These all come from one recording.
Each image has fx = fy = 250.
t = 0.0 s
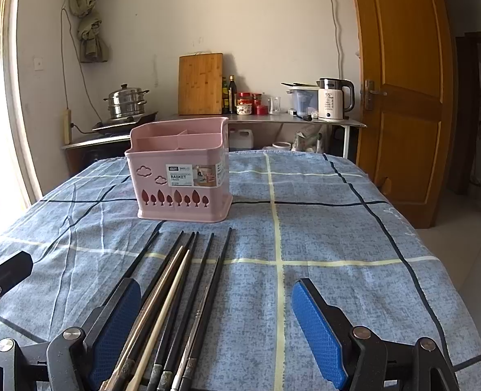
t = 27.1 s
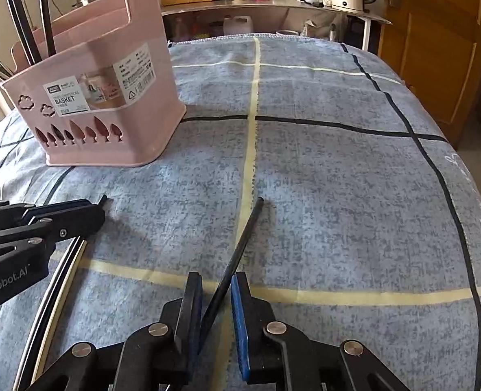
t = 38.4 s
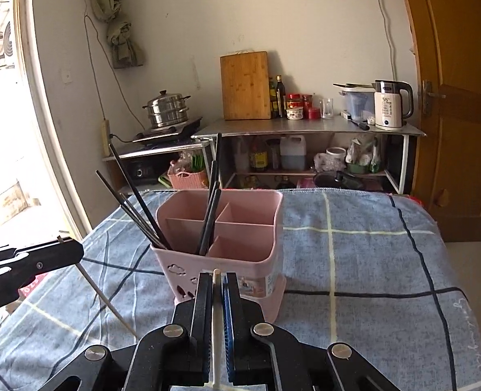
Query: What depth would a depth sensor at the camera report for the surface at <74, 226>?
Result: Approximately 1309 mm.
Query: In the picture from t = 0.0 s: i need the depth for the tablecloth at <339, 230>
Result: Roughly 322 mm from the viewpoint.
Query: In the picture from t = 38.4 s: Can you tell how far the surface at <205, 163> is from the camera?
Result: Looks like 1302 mm.
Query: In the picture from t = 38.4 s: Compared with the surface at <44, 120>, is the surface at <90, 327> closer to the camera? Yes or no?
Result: yes
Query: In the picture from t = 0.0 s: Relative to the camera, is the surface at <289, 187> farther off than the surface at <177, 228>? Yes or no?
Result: yes
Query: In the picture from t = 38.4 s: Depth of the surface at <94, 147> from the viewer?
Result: Roughly 1341 mm from the viewpoint.
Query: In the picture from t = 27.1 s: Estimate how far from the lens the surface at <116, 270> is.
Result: Somewhere near 129 mm.
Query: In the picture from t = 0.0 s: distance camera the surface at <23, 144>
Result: Maybe 1023 mm.
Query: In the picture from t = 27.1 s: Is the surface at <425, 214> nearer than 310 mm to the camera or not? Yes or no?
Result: yes
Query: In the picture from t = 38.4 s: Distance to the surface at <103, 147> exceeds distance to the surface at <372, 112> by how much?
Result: 219 mm farther.
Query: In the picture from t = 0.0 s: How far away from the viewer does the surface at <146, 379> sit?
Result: Depth: 142 mm.
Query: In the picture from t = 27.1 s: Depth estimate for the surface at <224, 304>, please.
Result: 115 mm.
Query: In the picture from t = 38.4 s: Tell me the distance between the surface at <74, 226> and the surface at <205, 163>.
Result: Approximately 918 mm.
